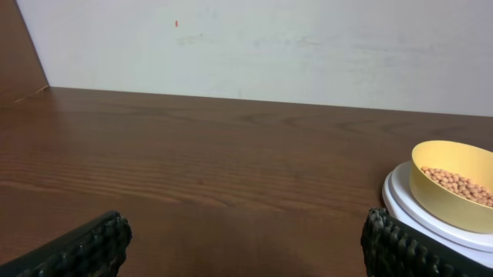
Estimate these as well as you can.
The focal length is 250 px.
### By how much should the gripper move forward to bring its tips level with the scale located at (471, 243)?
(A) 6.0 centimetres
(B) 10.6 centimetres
B

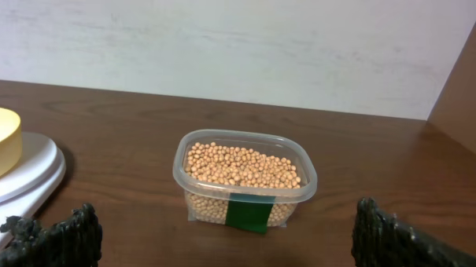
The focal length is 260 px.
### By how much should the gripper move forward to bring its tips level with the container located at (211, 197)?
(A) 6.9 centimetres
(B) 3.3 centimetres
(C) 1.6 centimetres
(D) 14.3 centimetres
D

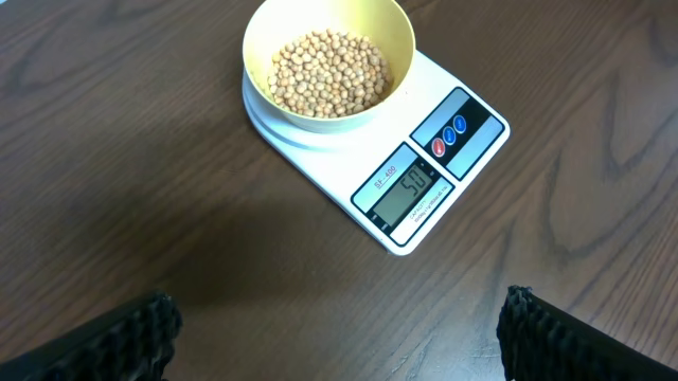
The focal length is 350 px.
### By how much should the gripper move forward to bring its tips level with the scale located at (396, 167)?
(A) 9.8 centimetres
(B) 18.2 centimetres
B

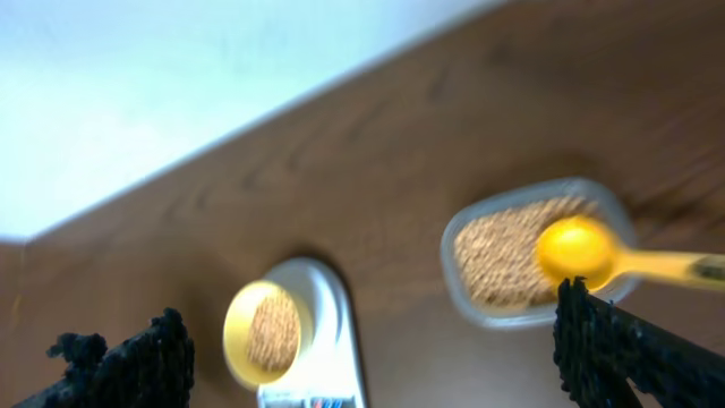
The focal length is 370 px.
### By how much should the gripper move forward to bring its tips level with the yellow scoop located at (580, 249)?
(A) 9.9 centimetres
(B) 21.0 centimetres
B

